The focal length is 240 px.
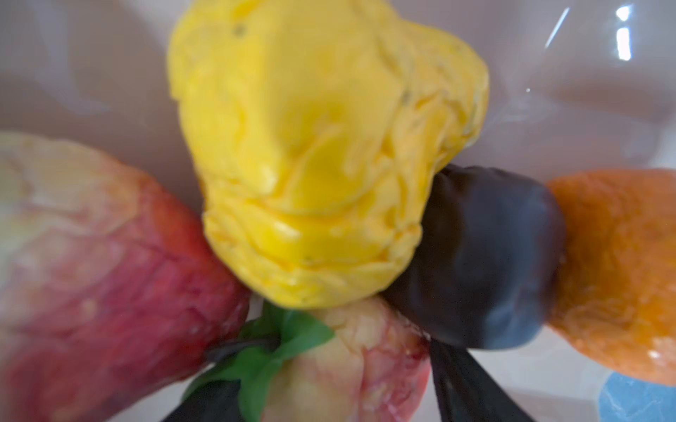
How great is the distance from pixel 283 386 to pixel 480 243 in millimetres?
64

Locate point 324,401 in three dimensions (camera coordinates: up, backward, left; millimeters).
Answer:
(-49, -65, 4)

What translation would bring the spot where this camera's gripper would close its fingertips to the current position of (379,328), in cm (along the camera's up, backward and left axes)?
(1.6, 2.3, -1.2)

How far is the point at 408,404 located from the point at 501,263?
0.053m

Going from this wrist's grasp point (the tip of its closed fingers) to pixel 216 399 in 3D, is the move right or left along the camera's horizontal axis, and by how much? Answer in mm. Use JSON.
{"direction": "left", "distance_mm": 33}

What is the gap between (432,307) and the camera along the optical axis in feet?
0.217

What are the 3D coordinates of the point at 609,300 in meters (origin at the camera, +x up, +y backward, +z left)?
(-0.024, -0.066, -0.075)

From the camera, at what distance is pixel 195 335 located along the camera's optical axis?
0.064 meters

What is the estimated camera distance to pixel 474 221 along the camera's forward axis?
64 mm

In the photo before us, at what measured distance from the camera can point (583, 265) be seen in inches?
2.79

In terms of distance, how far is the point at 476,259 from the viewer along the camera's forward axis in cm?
6.2

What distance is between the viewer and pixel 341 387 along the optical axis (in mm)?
66

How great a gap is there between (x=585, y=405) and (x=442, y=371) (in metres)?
0.244

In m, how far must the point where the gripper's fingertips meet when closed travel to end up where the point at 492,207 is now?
0.072

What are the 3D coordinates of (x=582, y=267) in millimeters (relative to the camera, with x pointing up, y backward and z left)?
(-17, -71, -73)

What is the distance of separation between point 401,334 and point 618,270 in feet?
0.199

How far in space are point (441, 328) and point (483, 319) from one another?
11mm

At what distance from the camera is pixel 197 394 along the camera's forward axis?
0.209 ft

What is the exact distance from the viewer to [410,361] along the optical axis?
2.99 inches

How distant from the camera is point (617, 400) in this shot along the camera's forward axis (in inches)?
8.65

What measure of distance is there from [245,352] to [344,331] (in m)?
0.030
